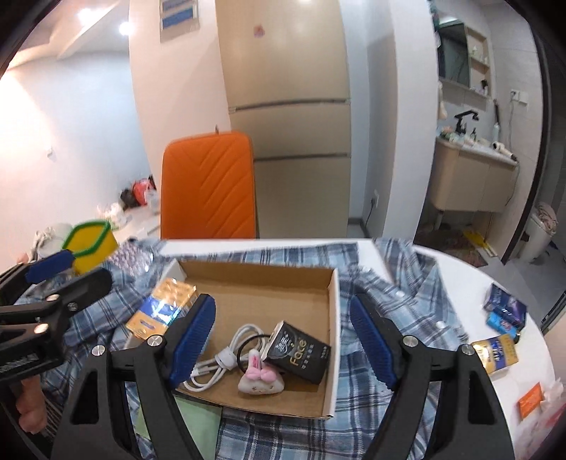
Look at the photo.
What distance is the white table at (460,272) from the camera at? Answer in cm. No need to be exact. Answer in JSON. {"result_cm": 28}
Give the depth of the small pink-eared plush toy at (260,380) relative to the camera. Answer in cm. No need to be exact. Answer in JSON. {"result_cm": 18}
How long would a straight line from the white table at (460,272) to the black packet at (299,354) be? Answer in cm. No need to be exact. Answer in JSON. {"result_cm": 32}
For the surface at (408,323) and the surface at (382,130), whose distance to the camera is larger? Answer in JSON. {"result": "surface at (382,130)"}
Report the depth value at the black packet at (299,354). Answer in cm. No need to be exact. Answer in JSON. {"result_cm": 19}
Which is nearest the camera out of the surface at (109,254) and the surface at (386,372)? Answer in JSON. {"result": "surface at (386,372)"}
